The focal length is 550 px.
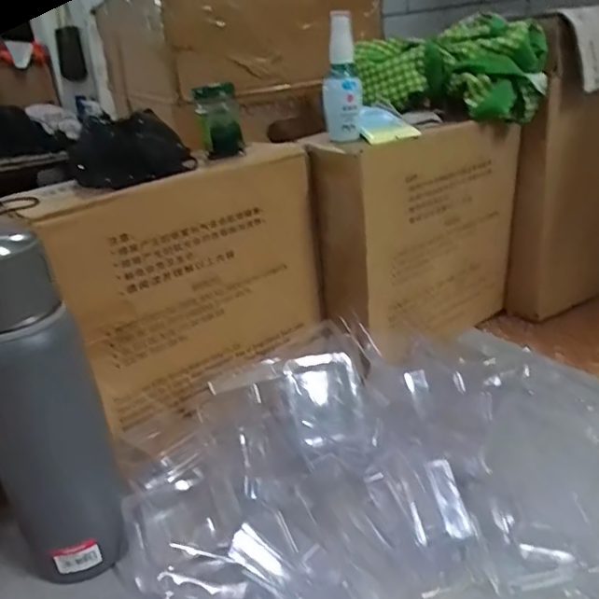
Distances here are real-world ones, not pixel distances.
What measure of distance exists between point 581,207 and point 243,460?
0.559 meters

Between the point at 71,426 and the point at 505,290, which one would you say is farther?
the point at 505,290

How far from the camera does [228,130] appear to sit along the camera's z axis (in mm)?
545

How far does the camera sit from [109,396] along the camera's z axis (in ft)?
1.632

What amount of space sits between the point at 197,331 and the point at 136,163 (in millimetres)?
180

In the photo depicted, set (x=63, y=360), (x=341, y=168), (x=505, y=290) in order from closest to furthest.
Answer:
(x=63, y=360) < (x=341, y=168) < (x=505, y=290)

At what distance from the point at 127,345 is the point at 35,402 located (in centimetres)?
10.1

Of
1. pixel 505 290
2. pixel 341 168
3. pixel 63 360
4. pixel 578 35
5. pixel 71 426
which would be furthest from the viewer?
pixel 505 290

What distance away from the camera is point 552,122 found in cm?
66.8

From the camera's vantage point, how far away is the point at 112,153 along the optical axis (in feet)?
1.612

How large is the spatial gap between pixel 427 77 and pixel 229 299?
35.6cm

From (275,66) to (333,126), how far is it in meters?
0.228

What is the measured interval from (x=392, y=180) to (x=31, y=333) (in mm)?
366

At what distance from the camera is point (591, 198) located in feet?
2.454

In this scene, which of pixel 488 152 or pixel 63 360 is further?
pixel 488 152

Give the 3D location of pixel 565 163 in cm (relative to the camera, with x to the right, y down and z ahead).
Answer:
(33.7, -17.2, 69.7)

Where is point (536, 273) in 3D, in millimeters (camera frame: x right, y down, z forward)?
(323, -35, 752)

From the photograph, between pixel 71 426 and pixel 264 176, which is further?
pixel 264 176

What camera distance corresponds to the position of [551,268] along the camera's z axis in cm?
75.1

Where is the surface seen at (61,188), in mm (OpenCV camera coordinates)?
(-212, -98, 489)

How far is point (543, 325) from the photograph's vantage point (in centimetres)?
76.8

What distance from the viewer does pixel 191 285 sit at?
530mm

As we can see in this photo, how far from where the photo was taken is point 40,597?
43.1cm
